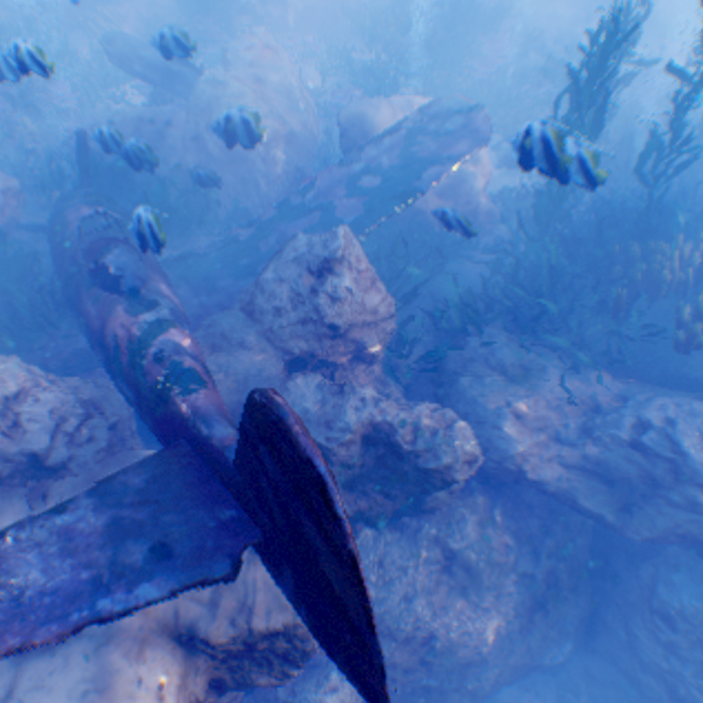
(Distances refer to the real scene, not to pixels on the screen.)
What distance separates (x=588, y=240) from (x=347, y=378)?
6.03 meters

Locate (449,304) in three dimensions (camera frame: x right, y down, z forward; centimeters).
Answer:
(143, -67, 1063)

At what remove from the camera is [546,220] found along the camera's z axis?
12.0m

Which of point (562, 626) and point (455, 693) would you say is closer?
point (455, 693)

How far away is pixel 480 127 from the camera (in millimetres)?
11599

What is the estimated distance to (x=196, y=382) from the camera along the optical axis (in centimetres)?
611

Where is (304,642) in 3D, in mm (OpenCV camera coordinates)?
(-419, 2570, 6152)

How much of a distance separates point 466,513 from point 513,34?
60.5 feet

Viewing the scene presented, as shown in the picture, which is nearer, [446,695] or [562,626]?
[446,695]

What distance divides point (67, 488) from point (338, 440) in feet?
9.40

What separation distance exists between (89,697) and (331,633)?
2.19m

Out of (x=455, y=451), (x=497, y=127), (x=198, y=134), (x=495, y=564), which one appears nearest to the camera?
(x=455, y=451)

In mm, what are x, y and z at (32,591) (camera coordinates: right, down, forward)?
(-2048, 1539, 4408)

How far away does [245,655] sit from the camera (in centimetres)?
626

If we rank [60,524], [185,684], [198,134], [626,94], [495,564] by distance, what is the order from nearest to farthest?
[60,524] → [185,684] → [495,564] → [198,134] → [626,94]

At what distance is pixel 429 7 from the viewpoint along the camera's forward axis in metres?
23.3

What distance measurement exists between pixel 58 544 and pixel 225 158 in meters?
10.6

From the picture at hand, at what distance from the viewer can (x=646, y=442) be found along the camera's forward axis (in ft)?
31.8

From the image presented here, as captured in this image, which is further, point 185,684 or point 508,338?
point 508,338

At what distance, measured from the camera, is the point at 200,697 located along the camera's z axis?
594 centimetres

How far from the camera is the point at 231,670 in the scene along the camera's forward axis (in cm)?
630

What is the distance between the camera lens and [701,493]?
9510 millimetres

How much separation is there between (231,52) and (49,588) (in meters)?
15.0
